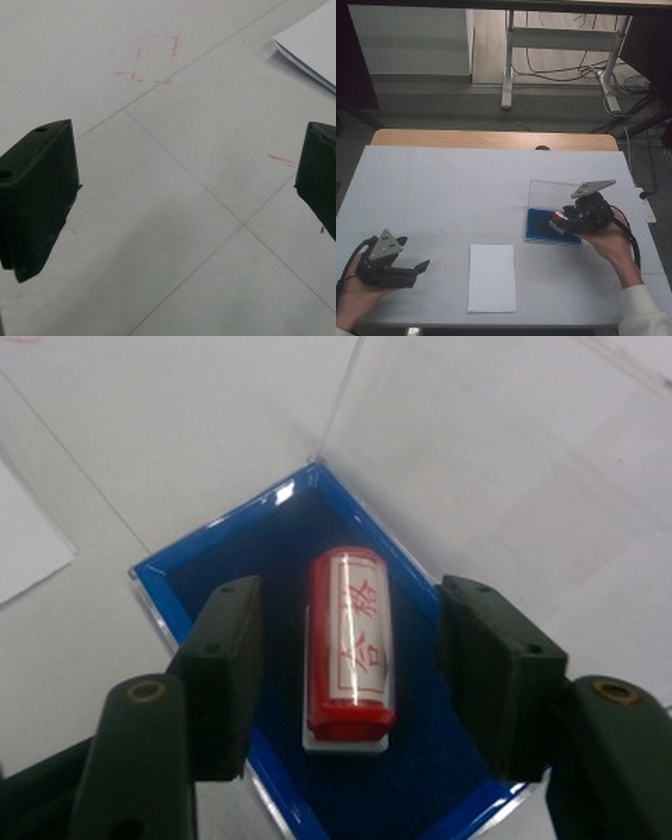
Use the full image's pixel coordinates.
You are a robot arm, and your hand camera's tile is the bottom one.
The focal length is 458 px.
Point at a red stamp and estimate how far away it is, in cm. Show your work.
Pixel: (349, 643)
Edges: (351, 546), (351, 751)
Span in pixels = 751 - 546 = 205 px
Actual span ≈ 5.8 cm
Distance = focal length * actual span / span in pixels = 458 * 5.8 / 205 = 13.0 cm
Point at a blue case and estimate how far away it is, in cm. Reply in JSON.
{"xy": [212, 551], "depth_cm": 16.6}
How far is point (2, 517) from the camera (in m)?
0.19
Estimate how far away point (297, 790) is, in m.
0.13
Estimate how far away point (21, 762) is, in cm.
15.3
